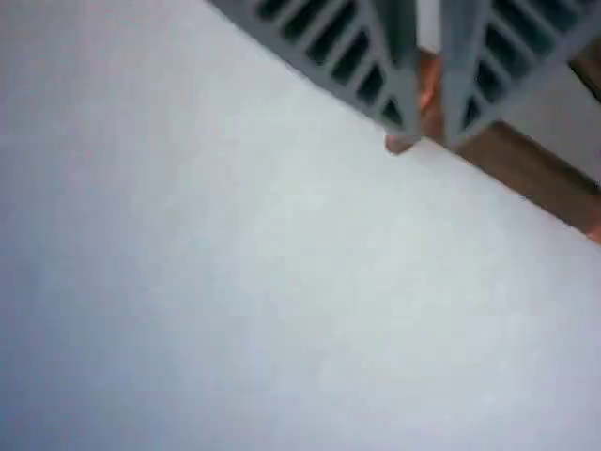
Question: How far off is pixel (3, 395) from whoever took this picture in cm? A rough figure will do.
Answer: About 19 cm

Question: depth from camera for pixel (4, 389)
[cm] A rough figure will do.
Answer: About 19 cm

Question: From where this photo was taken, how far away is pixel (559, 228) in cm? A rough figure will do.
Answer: About 19 cm

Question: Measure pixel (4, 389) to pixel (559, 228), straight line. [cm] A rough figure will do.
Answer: About 26 cm

